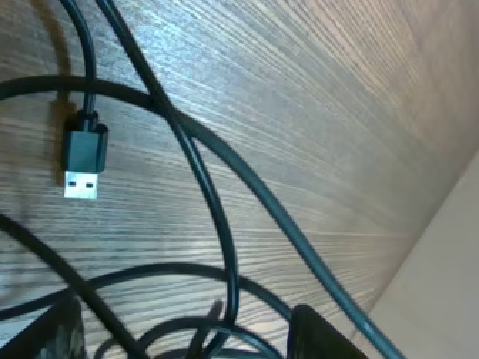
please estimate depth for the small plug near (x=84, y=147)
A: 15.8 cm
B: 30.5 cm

A

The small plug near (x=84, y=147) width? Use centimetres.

1.4 cm

